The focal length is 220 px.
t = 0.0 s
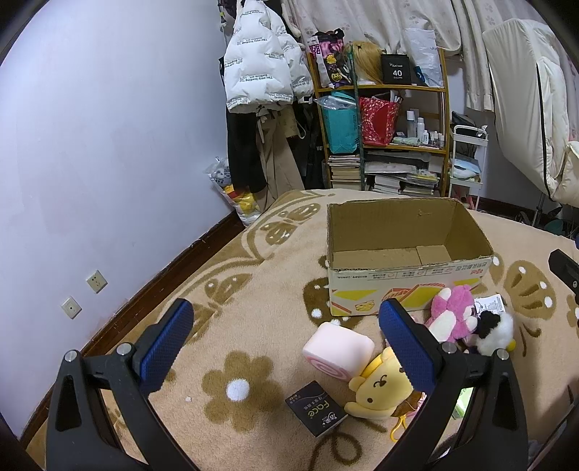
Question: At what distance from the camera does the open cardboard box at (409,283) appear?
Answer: 9.7 inches

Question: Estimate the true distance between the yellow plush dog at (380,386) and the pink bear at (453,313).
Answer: 5.4 inches

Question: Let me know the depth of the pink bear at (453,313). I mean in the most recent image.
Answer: 8.5 inches

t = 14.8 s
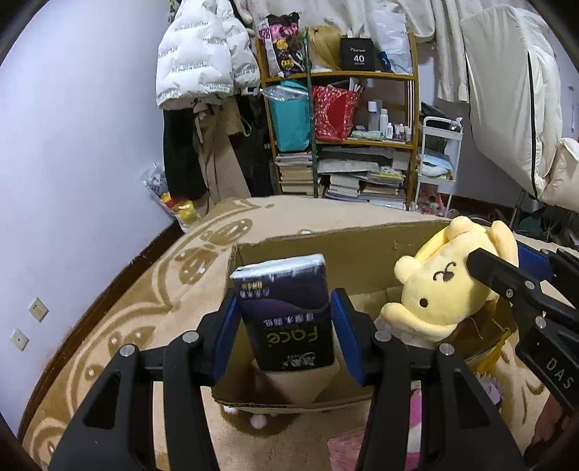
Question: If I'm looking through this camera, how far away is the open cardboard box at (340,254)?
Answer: 8.7 inches

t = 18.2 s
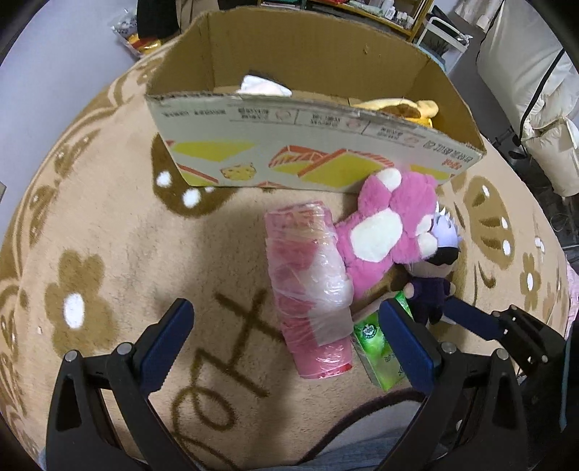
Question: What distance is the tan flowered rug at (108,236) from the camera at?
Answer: 6.3 inches

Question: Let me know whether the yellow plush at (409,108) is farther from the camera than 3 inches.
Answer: yes

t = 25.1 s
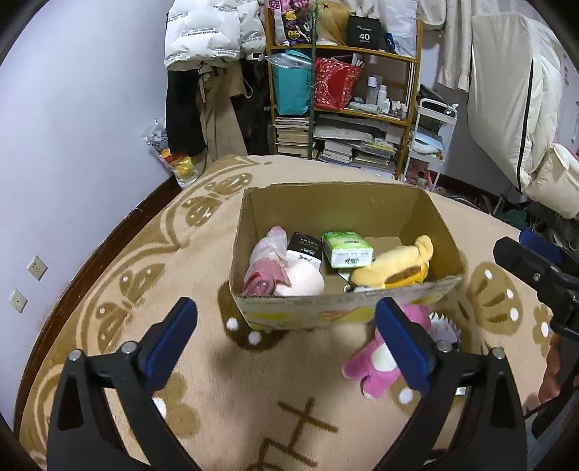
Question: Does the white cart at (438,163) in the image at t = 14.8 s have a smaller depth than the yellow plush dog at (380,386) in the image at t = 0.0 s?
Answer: no

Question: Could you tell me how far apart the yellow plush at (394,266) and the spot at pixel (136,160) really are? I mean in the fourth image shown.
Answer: 47.9 inches

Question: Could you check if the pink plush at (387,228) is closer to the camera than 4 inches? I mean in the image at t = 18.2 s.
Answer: no

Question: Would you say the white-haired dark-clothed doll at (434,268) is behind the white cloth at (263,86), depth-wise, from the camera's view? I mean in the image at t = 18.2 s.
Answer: yes

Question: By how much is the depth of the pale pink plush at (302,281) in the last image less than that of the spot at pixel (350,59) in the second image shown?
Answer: 18.5 inches

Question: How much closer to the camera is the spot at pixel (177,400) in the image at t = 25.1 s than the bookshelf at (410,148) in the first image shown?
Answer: 29.3 inches

